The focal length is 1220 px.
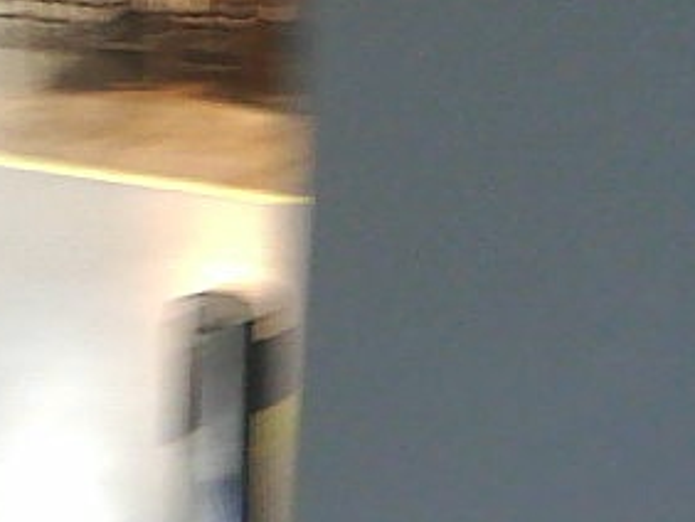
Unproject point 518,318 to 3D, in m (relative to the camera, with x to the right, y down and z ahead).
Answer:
(0.053, 0.018, 0.378)

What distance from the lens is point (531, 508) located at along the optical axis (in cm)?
39.3

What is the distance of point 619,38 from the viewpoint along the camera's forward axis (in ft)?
1.13

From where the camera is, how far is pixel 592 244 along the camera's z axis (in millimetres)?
364

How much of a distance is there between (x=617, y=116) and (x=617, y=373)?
8.1cm

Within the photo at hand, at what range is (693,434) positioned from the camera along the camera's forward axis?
0.37 m

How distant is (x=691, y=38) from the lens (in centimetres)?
33.7

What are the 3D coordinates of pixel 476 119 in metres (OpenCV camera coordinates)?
(0.038, -0.042, 0.365)

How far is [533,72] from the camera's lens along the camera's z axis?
35.6 centimetres

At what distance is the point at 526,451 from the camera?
0.39 metres

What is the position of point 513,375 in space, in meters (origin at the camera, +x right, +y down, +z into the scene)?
(0.052, 0.036, 0.384)

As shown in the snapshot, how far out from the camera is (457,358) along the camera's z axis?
389 millimetres

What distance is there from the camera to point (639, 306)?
365 millimetres

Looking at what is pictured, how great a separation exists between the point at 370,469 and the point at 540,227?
102mm
